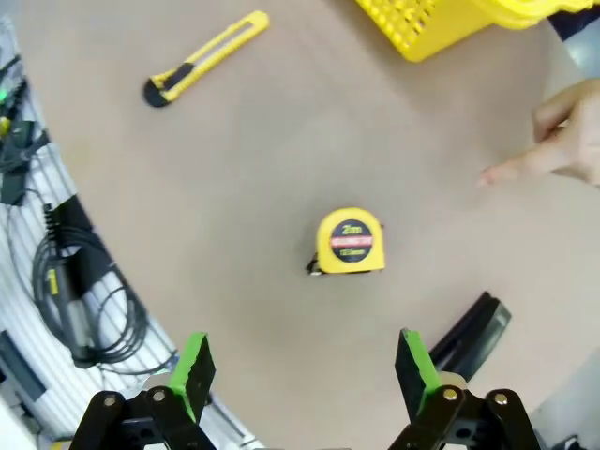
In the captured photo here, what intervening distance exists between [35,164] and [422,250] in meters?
0.603

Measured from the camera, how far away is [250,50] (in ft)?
0.986

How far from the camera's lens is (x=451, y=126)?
0.309 meters

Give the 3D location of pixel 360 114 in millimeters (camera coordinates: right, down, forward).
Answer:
(58, -113, 308)

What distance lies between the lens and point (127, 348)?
474 millimetres

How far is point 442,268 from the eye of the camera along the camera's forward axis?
0.324 metres

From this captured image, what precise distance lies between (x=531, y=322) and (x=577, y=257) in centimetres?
10.5

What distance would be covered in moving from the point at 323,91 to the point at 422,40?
10.6 cm

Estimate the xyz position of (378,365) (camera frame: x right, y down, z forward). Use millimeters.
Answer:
(83, 139, 335)

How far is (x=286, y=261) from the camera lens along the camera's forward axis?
32.2cm

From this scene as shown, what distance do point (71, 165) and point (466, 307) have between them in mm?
456

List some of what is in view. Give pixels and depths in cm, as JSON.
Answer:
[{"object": "tape measure", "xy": [351, 242], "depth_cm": 29.8}]

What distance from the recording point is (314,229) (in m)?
0.319

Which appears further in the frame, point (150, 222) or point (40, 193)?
point (40, 193)

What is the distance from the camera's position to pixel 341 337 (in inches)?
13.02

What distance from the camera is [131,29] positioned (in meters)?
0.295

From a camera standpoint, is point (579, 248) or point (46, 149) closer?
point (579, 248)
